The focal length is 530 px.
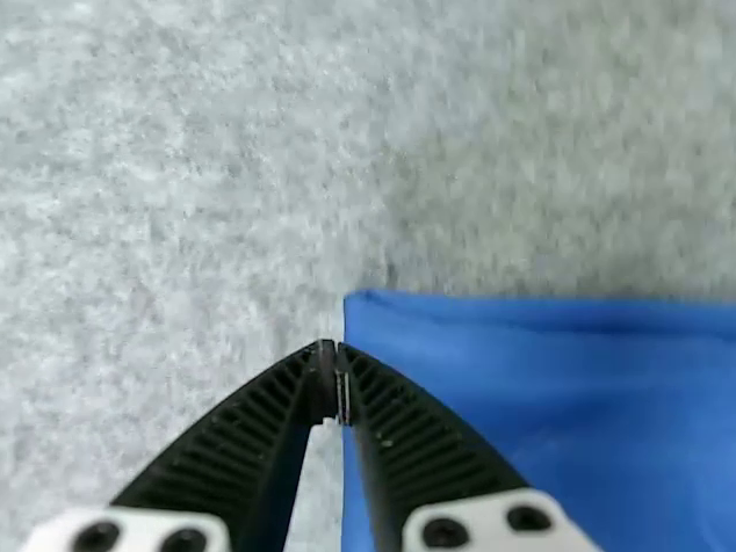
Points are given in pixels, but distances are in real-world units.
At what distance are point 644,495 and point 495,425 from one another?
0.165 feet

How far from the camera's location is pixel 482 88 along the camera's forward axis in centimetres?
13.0

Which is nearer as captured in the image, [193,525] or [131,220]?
[193,525]

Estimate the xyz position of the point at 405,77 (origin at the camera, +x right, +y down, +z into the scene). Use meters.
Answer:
(0.009, -0.049, 0.129)

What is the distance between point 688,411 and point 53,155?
182 millimetres

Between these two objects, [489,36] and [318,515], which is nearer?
[489,36]

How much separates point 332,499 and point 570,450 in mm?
74

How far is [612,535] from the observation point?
0.159 m

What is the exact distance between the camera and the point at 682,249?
0.478 ft

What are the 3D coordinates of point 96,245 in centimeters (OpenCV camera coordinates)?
(-7.3, -0.8, 14.1)

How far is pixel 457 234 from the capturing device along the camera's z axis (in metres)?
0.142

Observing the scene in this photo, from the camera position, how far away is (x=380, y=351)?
0.470 feet

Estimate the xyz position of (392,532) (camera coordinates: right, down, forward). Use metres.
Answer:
(0.004, 0.037, 0.076)

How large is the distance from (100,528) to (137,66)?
0.339 ft

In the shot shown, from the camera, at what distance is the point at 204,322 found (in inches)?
5.84

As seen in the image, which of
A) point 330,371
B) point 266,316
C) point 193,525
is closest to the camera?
point 193,525

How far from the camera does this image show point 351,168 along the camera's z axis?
0.136m

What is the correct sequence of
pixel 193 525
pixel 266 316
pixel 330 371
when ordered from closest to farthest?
pixel 193 525
pixel 330 371
pixel 266 316

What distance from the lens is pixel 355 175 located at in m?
0.136

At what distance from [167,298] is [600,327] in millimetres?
118

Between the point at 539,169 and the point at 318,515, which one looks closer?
the point at 539,169

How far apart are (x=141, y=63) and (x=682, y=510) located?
19.1 cm

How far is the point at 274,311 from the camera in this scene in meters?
0.148
